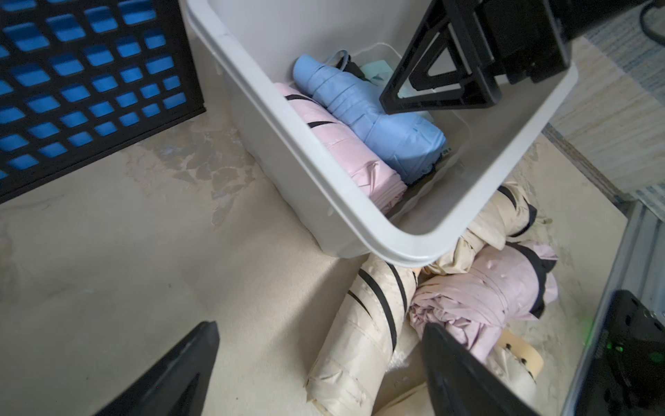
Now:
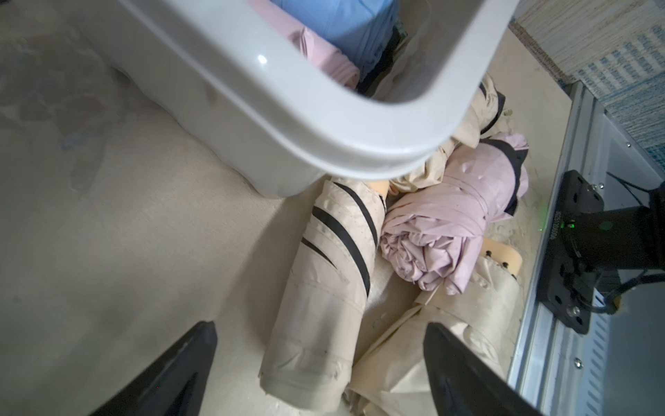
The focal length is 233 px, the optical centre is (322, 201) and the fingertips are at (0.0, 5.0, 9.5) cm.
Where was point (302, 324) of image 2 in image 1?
[343, 353]
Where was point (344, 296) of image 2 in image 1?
[375, 342]
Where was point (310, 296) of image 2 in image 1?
[350, 334]
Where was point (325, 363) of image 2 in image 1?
[355, 388]
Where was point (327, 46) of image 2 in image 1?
[388, 171]
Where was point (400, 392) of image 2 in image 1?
out of view
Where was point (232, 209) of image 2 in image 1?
[300, 257]
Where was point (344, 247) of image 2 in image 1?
[380, 305]
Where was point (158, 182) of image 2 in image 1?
[259, 229]
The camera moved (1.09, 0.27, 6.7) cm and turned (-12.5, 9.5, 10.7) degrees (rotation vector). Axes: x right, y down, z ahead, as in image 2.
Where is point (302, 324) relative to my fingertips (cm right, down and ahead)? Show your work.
In image 1: (343, 353)
Lens distortion: small, but non-square pixels can throw off triangulation
Depth ≈ 12.0 cm
Right of the camera ≈ -1.0 cm
Down from the camera ≈ 5.9 cm
Offset = (right, down, depth) - fingertips = (-1.0, 5.9, 12.0) - (0.0, 5.0, 9.5) = (-1.0, 0.9, 2.5) cm
Is that point where the fingertips would close? no
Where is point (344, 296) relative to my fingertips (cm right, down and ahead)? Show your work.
In image 1: (375, 342)
Lens distortion: small, but non-square pixels can throw off triangulation
Depth ≈ 12.9 cm
Right of the camera ≈ 1.2 cm
Down from the camera ≈ 4.9 cm
Offset = (right, down, depth) - fingertips = (1.2, 4.9, 12.9) - (0.0, 5.0, 9.5) = (1.2, -0.1, 3.4) cm
Is that point where the fingertips would close? no
